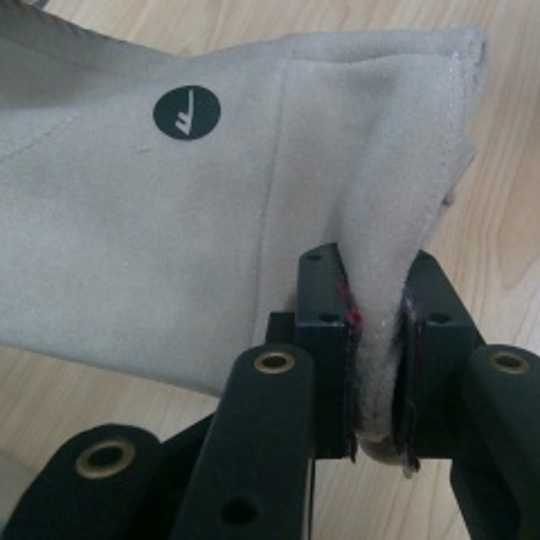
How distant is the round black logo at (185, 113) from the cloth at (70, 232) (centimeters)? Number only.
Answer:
4.9
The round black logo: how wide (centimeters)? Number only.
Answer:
2.0
